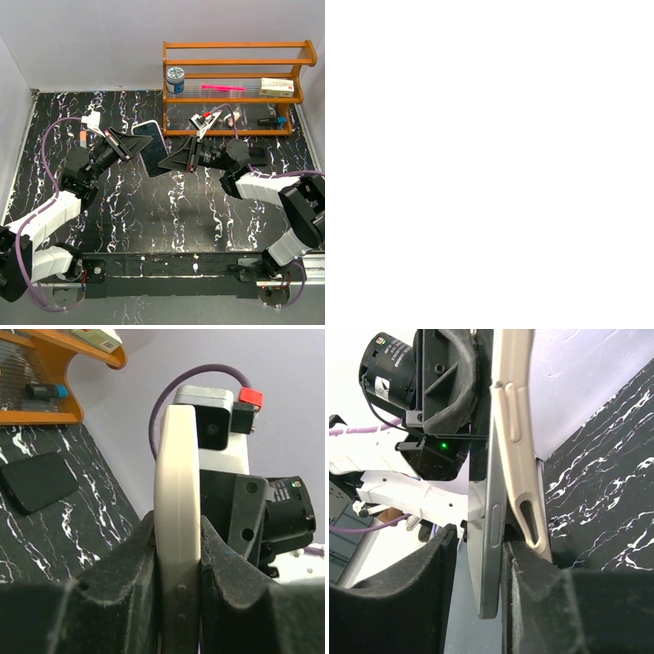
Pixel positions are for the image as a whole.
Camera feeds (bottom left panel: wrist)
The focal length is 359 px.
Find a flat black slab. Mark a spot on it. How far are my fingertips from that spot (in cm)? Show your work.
Where the fingertips would meet: at (178, 521), depth ≈ 14.9 cm
Flat black slab: at (38, 482), depth ≈ 53.5 cm
Ahead = object depth − fingertip depth = 53.5 − 14.9 = 38.6 cm
Right of the fingertips ≈ -21.6 cm
Down from the fingertips ≈ -1.2 cm
Total distance = √(ahead² + right² + down²) = √(38.6² + (-21.6)² + (-1.2)²) = 44.2 cm
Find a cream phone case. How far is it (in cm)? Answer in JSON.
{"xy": [177, 483], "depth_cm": 10.1}
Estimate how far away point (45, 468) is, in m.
0.568
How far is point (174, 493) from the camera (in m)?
0.100
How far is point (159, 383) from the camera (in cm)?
76.3
